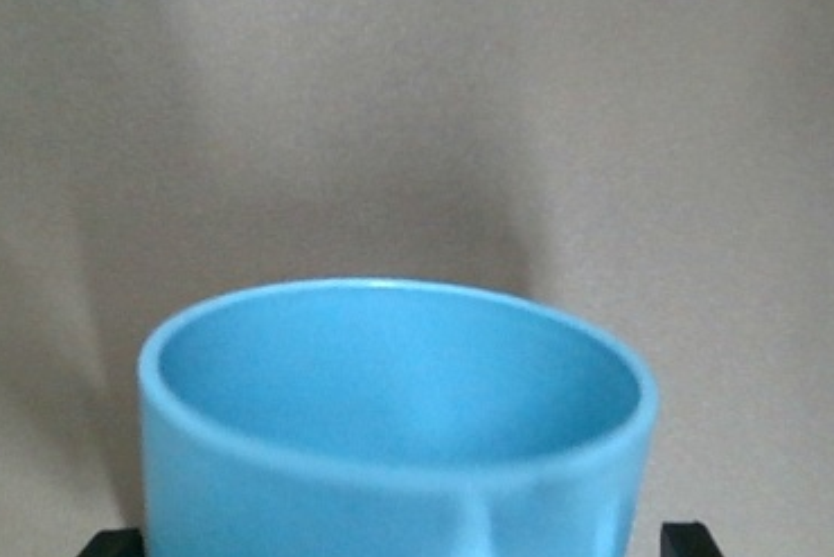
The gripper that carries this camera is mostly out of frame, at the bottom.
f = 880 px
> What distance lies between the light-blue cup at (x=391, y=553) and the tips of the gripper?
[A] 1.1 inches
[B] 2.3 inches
[B]
